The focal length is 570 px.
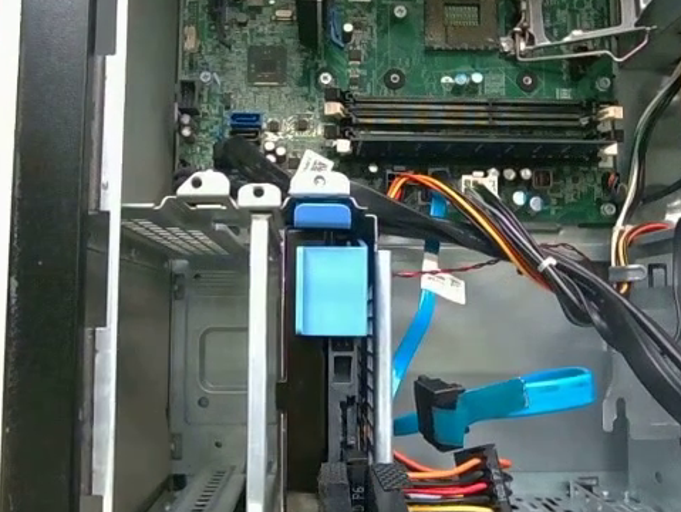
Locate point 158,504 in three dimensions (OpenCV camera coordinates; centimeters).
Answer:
(-8.6, 11.7, 25.9)

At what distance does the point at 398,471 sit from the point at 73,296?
97 mm

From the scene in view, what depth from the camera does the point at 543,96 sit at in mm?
321

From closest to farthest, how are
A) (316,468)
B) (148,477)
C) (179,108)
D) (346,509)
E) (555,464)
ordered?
1. (346,509)
2. (316,468)
3. (148,477)
4. (179,108)
5. (555,464)

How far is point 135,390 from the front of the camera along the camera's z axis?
0.239 m

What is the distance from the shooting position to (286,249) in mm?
167

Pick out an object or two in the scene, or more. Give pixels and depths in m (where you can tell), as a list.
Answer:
- disk (331,286): 0.163 m
- blue data cable (513,393)

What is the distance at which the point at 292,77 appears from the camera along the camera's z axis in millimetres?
315

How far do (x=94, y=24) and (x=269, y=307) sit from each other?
9.3 centimetres

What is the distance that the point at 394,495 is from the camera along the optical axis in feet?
0.440

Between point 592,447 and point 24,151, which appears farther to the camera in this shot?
point 592,447

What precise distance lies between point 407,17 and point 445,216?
0.410ft

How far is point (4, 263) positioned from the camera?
31.6cm

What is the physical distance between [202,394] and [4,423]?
172mm

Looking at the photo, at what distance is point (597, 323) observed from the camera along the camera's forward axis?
0.242 m

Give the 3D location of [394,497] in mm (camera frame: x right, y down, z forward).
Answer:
(13, 58, 133)

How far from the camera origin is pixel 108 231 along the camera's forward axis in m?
0.152

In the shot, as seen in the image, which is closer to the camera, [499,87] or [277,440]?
[277,440]
